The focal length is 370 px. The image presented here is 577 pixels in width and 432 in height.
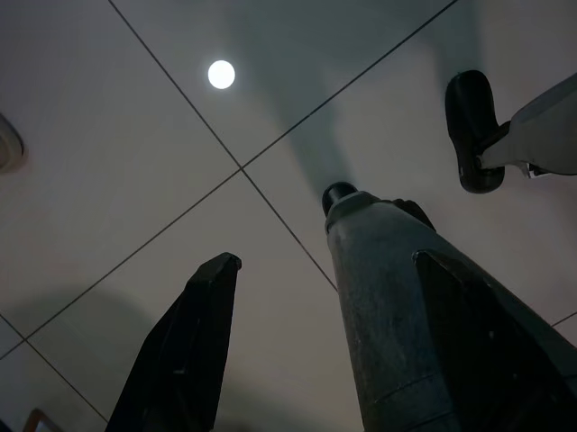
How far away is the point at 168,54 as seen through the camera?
0.561 m

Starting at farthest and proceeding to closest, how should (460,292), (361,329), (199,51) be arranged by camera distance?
(199,51) > (361,329) > (460,292)

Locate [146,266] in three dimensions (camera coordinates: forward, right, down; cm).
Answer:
(65.9, -26.3, 9.4)

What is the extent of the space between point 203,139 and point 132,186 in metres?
0.148

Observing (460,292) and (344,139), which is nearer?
(460,292)

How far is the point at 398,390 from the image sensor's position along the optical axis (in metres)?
0.105

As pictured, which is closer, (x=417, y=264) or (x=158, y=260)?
(x=417, y=264)

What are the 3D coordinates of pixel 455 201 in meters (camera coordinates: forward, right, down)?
(0.618, 0.274, -0.023)

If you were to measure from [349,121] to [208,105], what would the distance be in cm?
22.4

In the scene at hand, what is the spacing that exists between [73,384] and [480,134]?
2.899 feet

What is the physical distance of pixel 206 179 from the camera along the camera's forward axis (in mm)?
613

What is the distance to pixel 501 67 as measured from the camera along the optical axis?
565 millimetres

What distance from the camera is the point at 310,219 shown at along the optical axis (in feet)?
2.069

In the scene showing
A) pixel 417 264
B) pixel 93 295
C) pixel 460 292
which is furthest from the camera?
pixel 93 295

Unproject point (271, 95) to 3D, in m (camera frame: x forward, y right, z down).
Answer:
(0.577, -0.033, -0.187)

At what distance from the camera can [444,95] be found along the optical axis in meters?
0.577

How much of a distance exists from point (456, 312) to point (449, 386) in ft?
0.062

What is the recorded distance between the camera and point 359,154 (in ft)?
1.971

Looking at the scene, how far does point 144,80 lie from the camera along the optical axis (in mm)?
572

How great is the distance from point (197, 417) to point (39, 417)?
0.931m

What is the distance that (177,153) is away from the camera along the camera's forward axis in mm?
602

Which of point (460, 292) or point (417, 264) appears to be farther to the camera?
point (417, 264)

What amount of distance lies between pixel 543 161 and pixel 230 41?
0.446 metres
